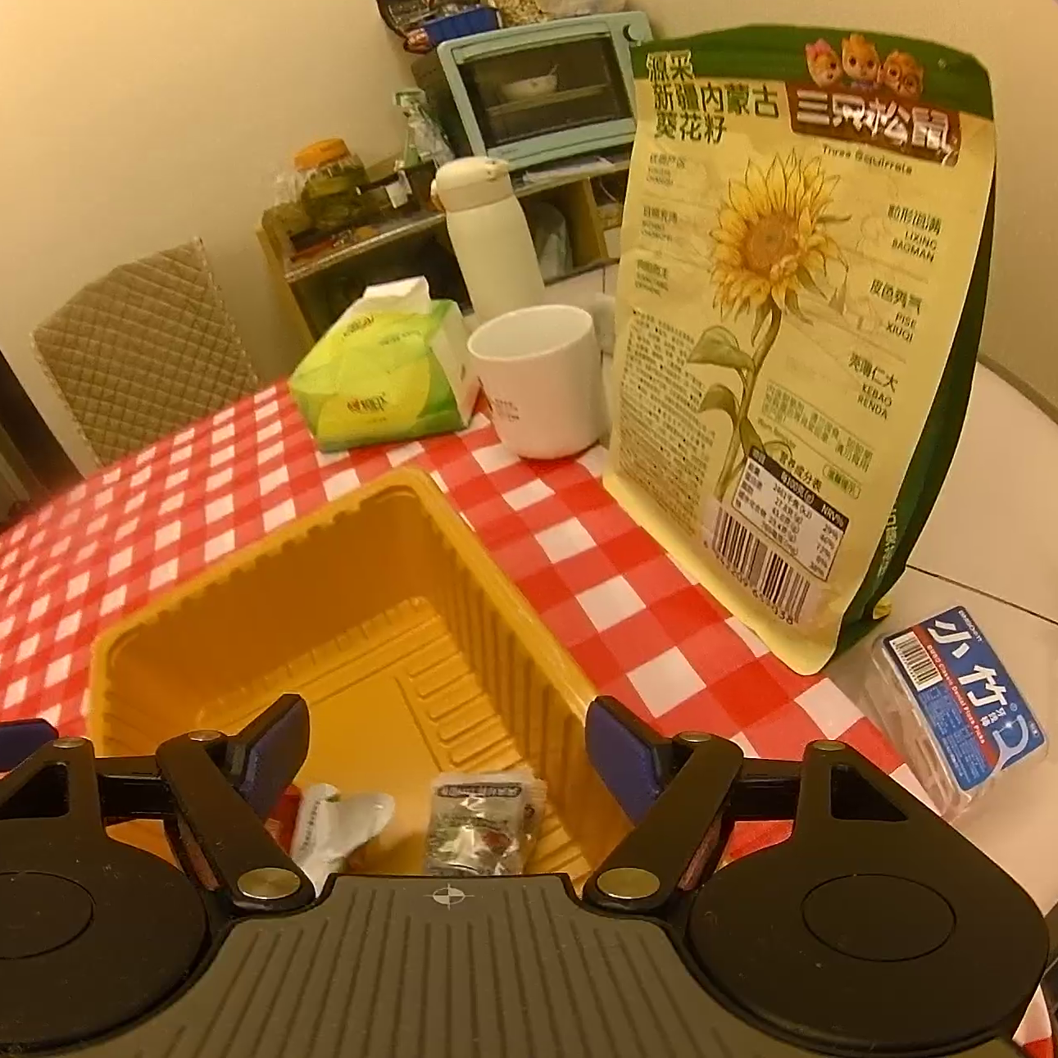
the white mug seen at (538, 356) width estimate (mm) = 75
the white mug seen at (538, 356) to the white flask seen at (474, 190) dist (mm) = 205
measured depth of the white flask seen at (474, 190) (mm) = 439
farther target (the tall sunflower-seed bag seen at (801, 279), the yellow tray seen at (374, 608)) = yellow tray
